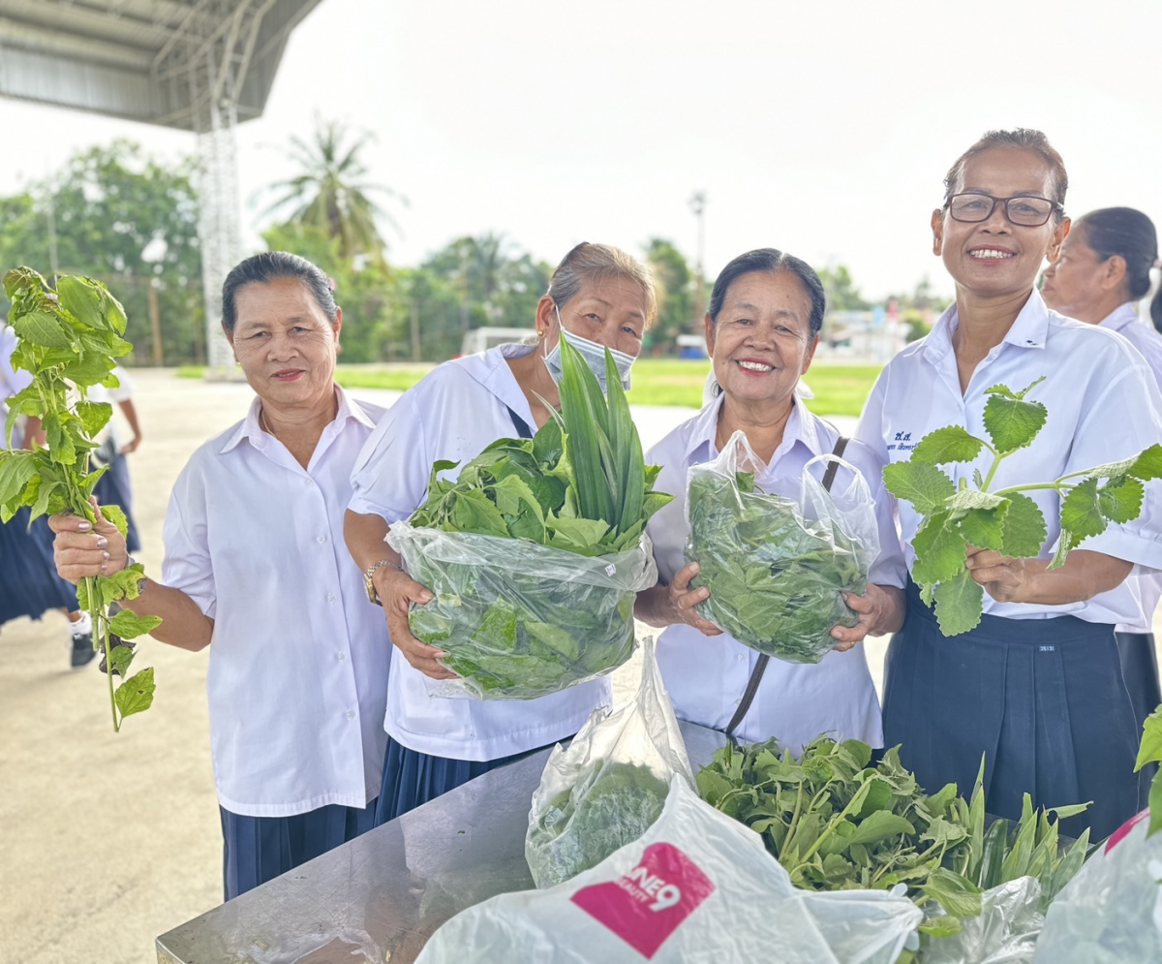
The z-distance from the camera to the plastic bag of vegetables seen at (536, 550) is 4.2 feet.
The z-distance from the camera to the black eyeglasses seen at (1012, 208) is 5.5 feet.
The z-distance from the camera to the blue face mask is 5.6 feet.
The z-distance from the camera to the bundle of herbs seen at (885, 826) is 4.1 feet.
